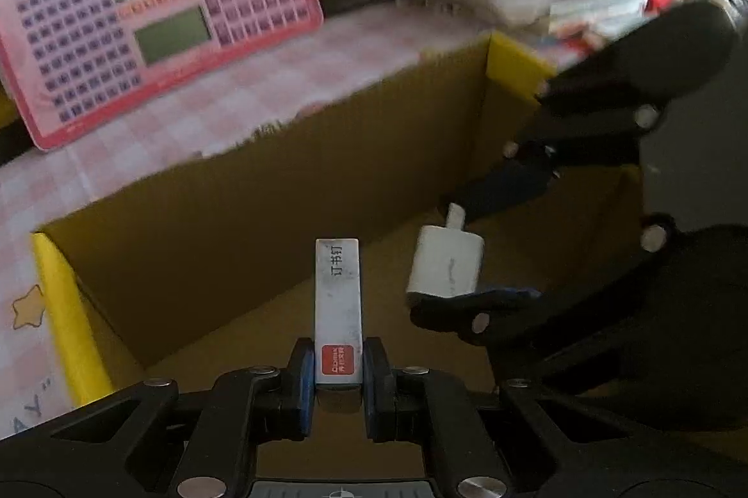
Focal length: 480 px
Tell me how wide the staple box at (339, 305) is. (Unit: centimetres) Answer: 1.5 cm
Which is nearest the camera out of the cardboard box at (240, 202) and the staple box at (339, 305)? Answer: the staple box
